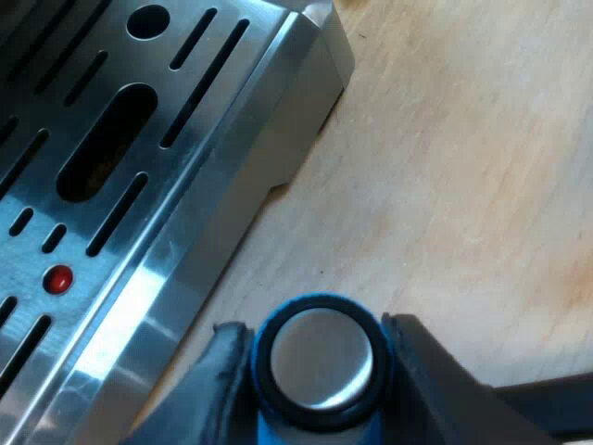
Check: the worktop near (463, 186) nearer than 4 inches to camera?
No.
What is the Euclidean distance between the worktop near (463, 186) and the spot at pixel (298, 108) (inches)?
3.3 inches.
Report the depth value at the spot at pixel (485, 191). In inches, please.
10.1 inches.
If I'm looking through this camera, how far away is the spot at pixel (62, 171) (inches)?
8.5 inches.
the spot at pixel (206, 115) further than 12 inches from cam
No.
I want to know how far the spot at pixel (62, 171) is from the spot at pixel (206, 115). In inches, please.
2.3 inches.
